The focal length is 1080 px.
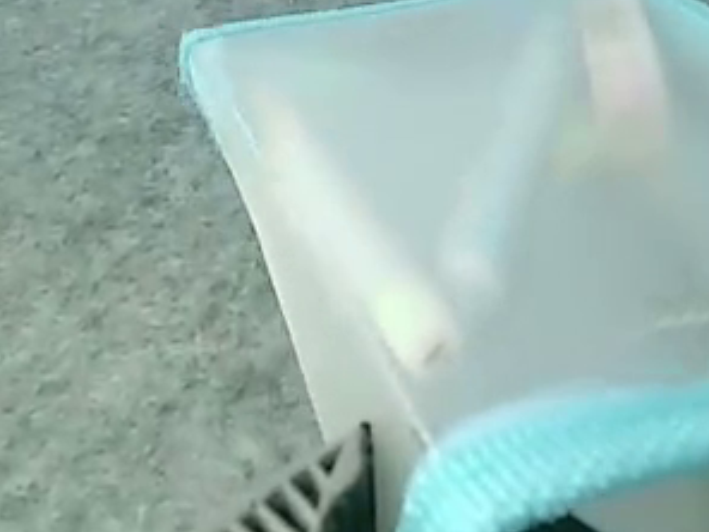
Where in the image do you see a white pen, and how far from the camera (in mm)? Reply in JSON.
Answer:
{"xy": [348, 248], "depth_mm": 211}

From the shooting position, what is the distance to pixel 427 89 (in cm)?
25.3

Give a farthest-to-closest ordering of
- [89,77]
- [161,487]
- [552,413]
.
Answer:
[89,77], [161,487], [552,413]

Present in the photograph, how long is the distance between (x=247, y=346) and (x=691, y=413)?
6.53 inches

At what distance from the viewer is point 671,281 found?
206mm

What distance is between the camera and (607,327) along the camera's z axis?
197mm

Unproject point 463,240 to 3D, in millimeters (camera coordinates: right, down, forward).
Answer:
(21, -5, 212)

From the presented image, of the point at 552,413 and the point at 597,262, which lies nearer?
the point at 552,413

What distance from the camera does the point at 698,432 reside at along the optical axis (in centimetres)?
9.7

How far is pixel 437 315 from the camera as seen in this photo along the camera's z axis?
19.8cm

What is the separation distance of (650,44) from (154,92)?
146 millimetres

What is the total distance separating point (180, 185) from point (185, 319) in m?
0.047

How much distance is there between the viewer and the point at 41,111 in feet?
1.097

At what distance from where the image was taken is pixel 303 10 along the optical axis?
1.098 ft

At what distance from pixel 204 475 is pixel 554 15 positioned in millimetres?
143

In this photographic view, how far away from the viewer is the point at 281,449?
0.761 feet

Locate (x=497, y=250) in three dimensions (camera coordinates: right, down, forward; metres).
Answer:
(0.028, -0.003, 0.210)

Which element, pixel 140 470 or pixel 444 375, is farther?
pixel 140 470
